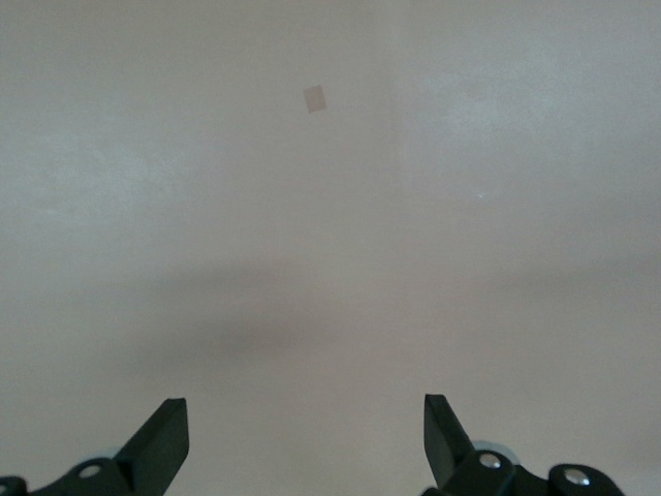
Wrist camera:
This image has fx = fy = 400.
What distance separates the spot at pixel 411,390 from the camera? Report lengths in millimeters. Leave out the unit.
567

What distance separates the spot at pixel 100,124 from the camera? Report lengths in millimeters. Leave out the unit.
520

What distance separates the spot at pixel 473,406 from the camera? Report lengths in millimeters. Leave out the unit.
568

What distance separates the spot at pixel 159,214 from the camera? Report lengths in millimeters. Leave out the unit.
538

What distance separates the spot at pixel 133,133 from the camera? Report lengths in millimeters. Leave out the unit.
521

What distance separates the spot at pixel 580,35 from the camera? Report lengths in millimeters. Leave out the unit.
480

